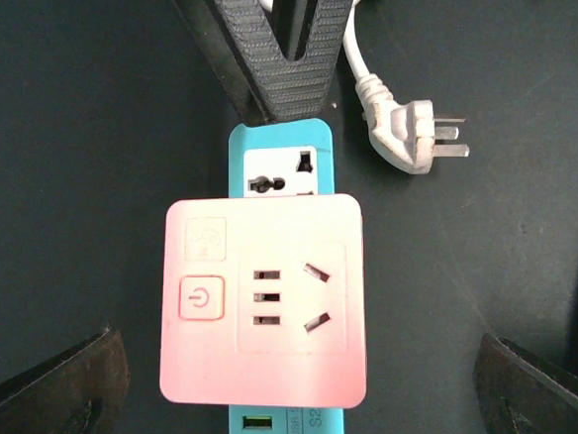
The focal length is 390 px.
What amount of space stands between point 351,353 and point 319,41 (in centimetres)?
8.3

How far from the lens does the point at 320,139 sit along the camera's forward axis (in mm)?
178

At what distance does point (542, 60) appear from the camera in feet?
0.666

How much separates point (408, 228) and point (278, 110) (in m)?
0.117

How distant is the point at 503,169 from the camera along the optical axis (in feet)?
0.644

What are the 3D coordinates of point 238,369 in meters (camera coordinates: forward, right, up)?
(0.107, -0.014, -0.042)

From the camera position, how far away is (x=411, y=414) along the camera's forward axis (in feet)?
0.598

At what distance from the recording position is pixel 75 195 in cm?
22.1

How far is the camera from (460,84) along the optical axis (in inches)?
8.11

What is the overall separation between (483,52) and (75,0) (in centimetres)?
24.2

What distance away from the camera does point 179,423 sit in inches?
7.65

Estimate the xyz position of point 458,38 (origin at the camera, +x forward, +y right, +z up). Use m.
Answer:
(0.210, 0.093, 0.098)

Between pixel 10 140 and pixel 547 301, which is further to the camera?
pixel 10 140

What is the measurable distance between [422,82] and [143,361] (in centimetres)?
20.8

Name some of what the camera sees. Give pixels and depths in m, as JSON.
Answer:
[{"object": "worktop", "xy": [81, 133], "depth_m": 0.227}, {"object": "pink plug", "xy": [260, 299], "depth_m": 0.110}, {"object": "teal socket strip", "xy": [279, 173], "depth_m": 0.178}]

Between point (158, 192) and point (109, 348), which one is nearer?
point (109, 348)

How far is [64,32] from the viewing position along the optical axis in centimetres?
23.9
